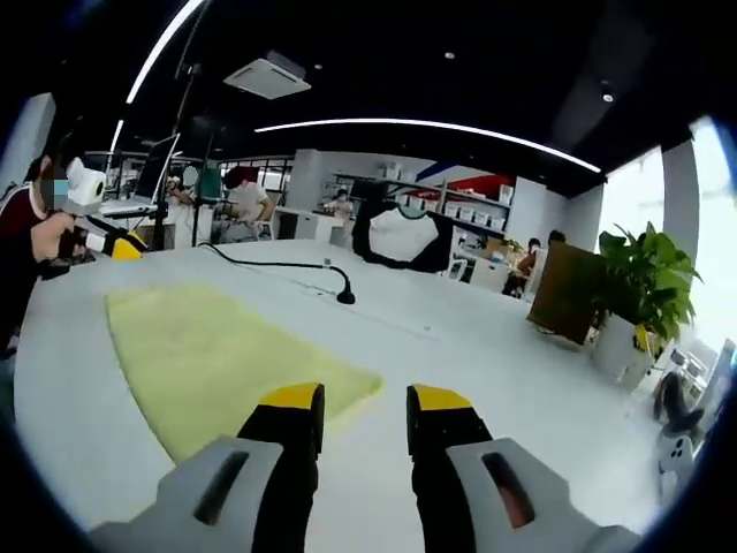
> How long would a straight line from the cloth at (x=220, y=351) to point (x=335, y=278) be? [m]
Approximately 0.42 m
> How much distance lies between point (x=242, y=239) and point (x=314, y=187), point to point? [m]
Approximately 4.38 m
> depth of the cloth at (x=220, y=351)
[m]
Approximately 0.23 m
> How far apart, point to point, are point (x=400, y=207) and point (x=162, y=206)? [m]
Approximately 1.05 m
